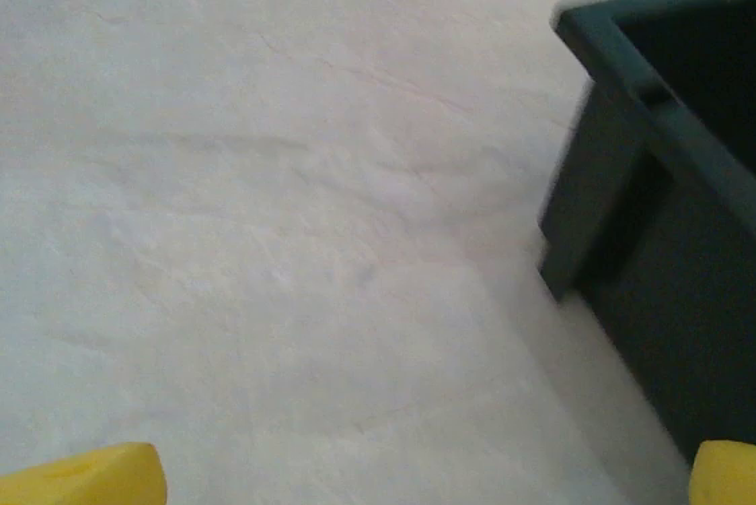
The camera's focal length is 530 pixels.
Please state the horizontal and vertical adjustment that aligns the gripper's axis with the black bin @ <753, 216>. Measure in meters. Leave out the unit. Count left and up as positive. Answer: [-0.057, 0.041]
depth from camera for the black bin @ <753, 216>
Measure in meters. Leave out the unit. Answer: 0.092
